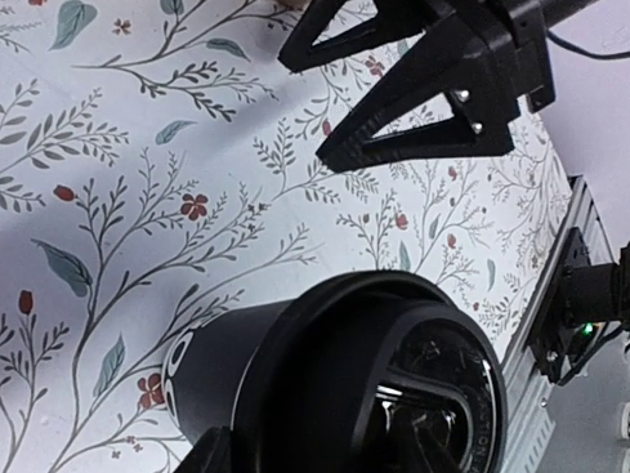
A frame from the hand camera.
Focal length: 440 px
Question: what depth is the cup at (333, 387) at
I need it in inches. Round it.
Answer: 3

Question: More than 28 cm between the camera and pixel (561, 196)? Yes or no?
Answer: yes

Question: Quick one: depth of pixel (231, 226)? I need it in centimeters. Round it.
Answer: 21

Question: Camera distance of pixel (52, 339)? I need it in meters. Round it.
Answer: 0.16

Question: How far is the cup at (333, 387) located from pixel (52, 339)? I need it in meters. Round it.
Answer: 0.13

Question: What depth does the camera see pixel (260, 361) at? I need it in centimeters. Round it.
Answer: 9

